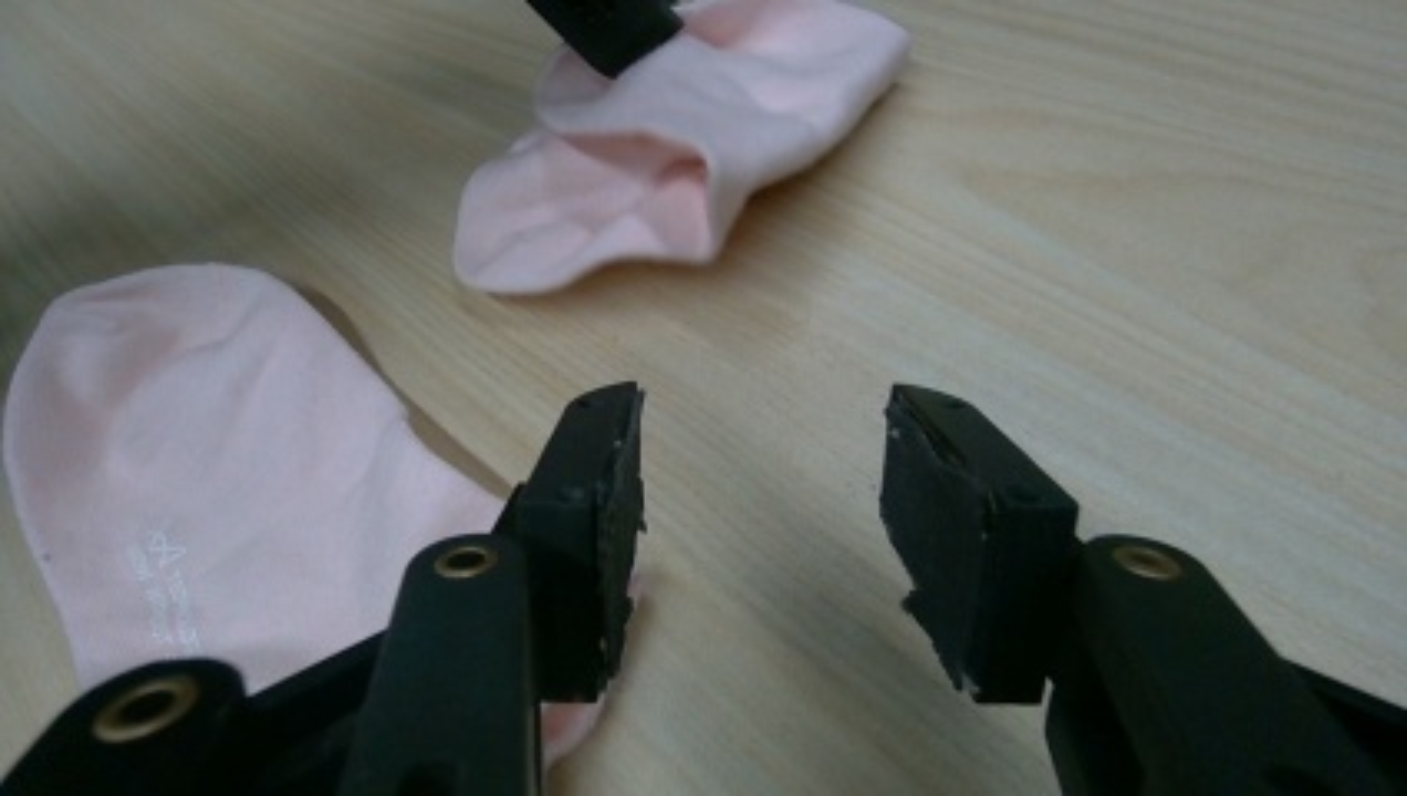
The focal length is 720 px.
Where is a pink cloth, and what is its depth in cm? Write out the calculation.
Location: (652, 150)
Edges: (459, 223), (903, 55)
Span in pixels = sqrt((903 - 459)^2 + (223 - 55)^2) = 475 px
True span: about 11.7 cm
Distance from the camera = focal length * true span / span in pixels = 720 * 11.7 / 475 = 17.7 cm
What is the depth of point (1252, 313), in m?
0.136
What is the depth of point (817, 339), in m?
0.153
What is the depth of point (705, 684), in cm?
12.5
